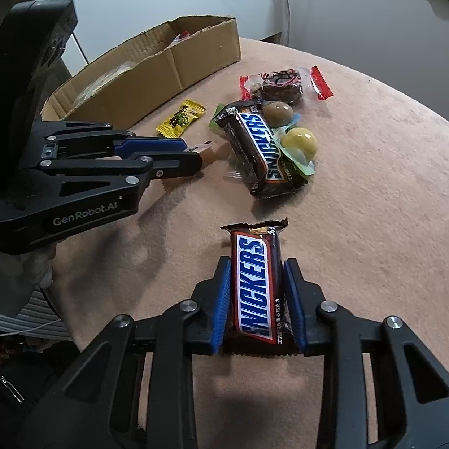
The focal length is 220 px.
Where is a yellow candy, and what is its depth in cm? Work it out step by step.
Location: (298, 138)
Endpoints: (286, 133), (317, 150)
Span in pixels = √((317 - 286)² + (150 - 133)²) = 35 px
Actual span ≈ 2.5 cm
Distance = focal length × actual span / span in pixels = 220 × 2.5 / 35 = 15.7 cm
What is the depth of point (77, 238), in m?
0.149
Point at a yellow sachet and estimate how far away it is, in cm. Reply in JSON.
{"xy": [190, 110], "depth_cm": 19.5}
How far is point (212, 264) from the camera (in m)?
0.135
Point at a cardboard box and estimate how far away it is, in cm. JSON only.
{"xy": [120, 88], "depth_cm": 16.0}
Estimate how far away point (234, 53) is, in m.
0.237
